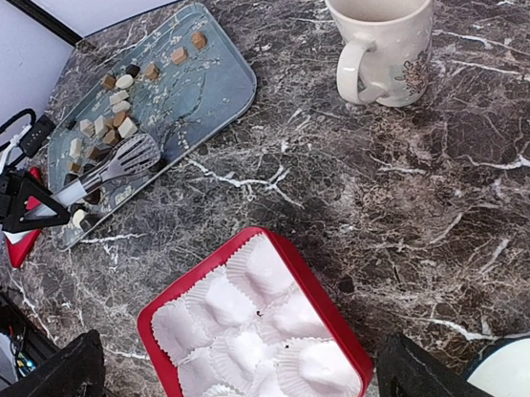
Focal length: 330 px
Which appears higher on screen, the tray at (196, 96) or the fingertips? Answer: the tray at (196, 96)
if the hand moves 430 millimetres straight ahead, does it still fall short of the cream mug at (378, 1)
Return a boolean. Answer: false
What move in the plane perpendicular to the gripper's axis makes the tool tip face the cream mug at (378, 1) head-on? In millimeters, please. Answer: right by 131 millimetres, then up by 139 millimetres
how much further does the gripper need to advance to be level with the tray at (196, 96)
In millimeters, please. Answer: approx. 411 millimetres
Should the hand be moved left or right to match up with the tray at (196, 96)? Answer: left
